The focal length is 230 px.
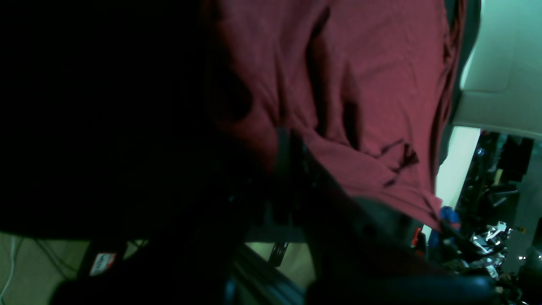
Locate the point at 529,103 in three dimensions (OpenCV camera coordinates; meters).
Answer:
(0.677, -0.136, 0.599)

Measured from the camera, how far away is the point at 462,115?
0.697 m

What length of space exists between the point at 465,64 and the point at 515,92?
0.150 metres

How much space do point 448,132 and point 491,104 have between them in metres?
0.125

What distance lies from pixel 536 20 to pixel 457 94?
263 millimetres

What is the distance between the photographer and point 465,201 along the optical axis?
1.575m

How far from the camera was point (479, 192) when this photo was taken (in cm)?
153.2

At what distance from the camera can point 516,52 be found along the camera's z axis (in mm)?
634

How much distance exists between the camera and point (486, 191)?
5.045 feet

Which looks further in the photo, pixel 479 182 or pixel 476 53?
pixel 479 182

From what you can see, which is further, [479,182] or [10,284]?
[479,182]

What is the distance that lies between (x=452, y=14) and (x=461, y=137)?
2.163ft

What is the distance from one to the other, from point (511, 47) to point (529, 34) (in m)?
0.046

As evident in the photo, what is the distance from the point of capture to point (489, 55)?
675 millimetres

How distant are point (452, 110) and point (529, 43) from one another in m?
0.247

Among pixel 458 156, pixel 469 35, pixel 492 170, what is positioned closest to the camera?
pixel 469 35

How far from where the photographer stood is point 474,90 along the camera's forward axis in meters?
0.687

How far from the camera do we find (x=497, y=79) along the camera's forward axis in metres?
0.654

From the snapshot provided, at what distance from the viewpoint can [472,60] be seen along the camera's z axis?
0.701 meters

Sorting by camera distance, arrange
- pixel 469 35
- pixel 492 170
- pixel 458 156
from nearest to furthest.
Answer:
1. pixel 469 35
2. pixel 458 156
3. pixel 492 170

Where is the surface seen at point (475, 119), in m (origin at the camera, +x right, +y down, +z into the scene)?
(0.592, -0.103, 0.673)

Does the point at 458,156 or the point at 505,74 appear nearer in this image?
the point at 505,74

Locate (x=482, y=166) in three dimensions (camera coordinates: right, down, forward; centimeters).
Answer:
(143.3, 8.3, 157.1)
